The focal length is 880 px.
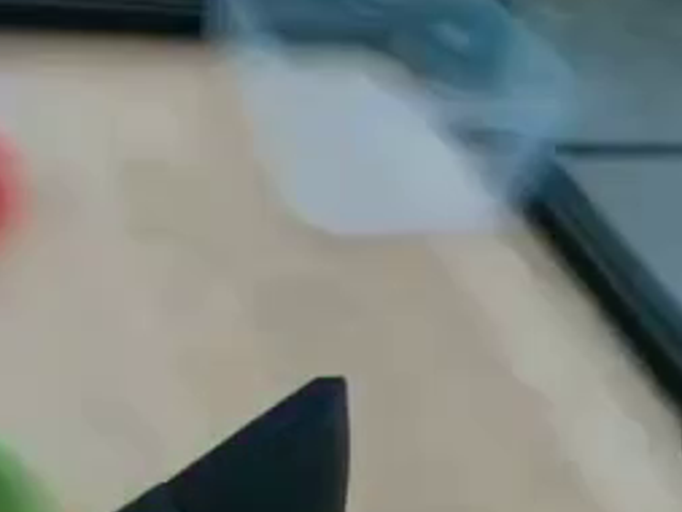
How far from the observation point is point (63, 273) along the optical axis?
0.343 m

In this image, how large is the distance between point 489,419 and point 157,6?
0.294m

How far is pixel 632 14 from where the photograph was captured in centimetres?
302.1

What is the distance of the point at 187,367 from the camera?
32.1 cm

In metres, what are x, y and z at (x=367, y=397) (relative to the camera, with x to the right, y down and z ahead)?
(0.011, 0.053, 0.329)

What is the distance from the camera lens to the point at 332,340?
347 millimetres

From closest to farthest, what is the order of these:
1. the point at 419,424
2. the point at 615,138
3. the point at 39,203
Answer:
the point at 419,424, the point at 39,203, the point at 615,138

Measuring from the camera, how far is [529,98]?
1.272ft

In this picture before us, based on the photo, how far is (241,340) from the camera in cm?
33.7

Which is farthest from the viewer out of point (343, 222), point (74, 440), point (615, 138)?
point (615, 138)

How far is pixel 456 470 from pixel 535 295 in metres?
0.115

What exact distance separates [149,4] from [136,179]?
5.35 inches

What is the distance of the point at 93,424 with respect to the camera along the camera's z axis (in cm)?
29.4

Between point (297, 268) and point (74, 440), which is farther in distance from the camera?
point (297, 268)

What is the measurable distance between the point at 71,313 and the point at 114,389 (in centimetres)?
3.8

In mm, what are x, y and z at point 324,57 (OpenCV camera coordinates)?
(-8, -114, 508)

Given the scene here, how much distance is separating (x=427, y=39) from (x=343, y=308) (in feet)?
0.749

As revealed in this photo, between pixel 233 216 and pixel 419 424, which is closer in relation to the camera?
pixel 419 424

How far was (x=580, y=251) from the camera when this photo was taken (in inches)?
16.44

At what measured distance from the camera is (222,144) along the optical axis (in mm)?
431

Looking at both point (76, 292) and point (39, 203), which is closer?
point (76, 292)

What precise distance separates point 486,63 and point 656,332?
0.175 metres

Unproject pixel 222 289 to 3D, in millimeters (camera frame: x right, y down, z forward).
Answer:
(-46, 14, 356)
